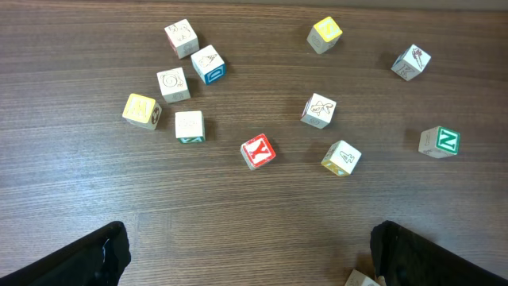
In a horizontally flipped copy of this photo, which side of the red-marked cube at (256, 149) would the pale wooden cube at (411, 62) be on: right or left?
left
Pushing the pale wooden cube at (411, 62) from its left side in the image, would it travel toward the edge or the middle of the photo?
the edge
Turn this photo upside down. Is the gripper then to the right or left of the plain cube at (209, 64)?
left
